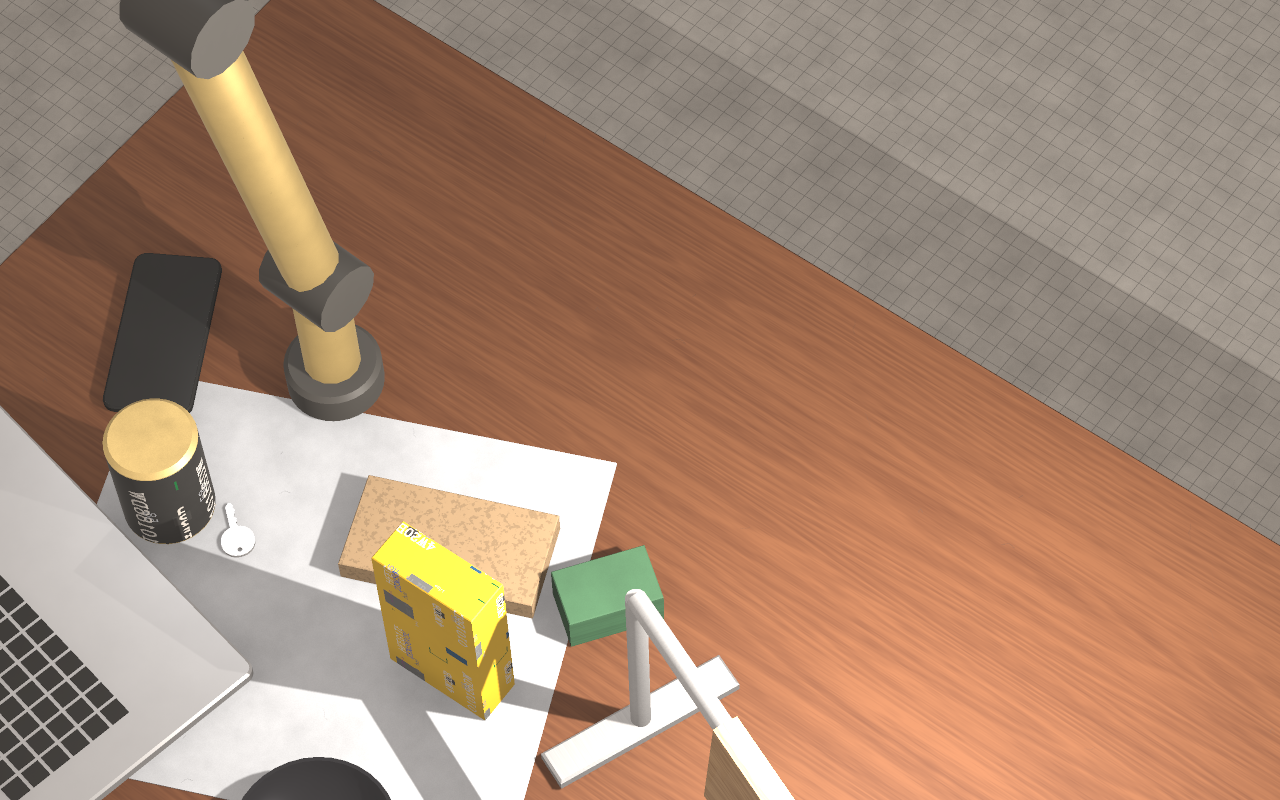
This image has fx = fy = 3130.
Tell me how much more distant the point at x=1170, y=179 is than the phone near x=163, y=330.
0.96 metres
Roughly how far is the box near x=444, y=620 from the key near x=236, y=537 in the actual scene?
0.27 metres
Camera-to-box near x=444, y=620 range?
2.30 metres
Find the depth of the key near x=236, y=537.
2.50 metres
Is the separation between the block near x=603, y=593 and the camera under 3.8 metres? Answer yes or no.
Yes
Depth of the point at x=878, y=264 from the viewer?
3.50 metres
